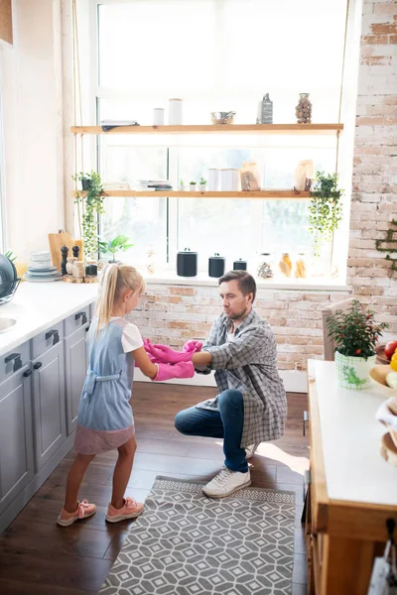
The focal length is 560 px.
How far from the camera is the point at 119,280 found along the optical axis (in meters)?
2.29

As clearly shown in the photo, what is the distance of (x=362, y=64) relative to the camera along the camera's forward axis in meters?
3.71

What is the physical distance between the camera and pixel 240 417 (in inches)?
107

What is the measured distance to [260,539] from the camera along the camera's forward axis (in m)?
2.37

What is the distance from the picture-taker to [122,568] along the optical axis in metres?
2.17

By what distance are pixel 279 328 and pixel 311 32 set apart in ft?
7.27

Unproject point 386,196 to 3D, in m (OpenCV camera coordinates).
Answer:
(1.27, -0.68, 3.82)

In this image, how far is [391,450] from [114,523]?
1.47 meters

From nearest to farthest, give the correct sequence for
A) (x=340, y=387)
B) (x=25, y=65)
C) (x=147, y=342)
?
(x=340, y=387), (x=147, y=342), (x=25, y=65)

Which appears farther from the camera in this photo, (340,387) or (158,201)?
(158,201)

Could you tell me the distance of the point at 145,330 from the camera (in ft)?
14.2

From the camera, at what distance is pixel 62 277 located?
12.5 feet

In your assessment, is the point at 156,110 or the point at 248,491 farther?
the point at 156,110

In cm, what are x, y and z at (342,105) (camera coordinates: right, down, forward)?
(107, -142, 417)

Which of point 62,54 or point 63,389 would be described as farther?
point 62,54

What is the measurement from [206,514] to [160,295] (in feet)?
6.53

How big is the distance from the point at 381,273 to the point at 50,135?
2559mm

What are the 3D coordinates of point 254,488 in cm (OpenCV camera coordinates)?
(28, 95, 280)

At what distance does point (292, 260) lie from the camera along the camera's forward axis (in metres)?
4.29

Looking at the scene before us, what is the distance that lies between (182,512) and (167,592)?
53 centimetres

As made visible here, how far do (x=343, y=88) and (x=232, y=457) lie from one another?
2.86 m

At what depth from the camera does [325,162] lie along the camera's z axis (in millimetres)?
4297

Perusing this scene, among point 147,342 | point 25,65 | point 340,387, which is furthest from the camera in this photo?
point 25,65
